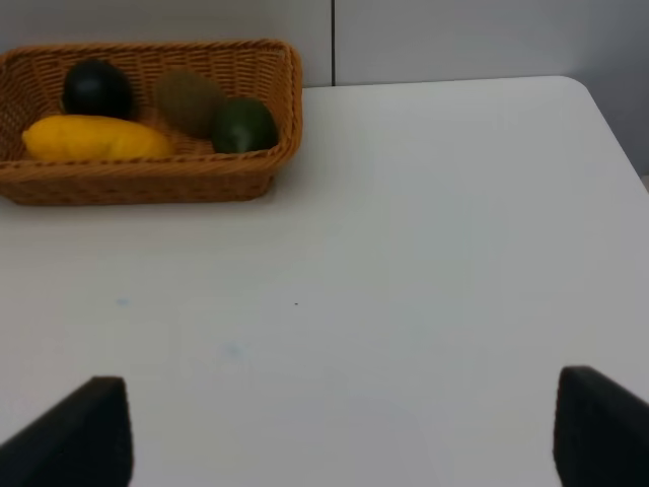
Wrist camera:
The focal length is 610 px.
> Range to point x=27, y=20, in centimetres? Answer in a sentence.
From the lens, point x=27, y=20 is about 59.3 cm away.
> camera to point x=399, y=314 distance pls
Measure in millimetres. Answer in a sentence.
From where the picture was taken, point x=399, y=314 is about 429 mm away.
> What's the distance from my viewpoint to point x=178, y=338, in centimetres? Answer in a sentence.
Relative to the camera, point x=178, y=338 sits at a depth of 42.1 cm.
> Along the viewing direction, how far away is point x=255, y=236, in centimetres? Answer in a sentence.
In this image, the depth of point x=255, y=236 is roughly 48.7 cm.
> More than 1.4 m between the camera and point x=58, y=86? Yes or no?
No.
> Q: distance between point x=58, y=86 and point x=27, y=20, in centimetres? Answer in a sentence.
The straight-line distance between point x=58, y=86 and point x=27, y=20 is 6.5 cm.
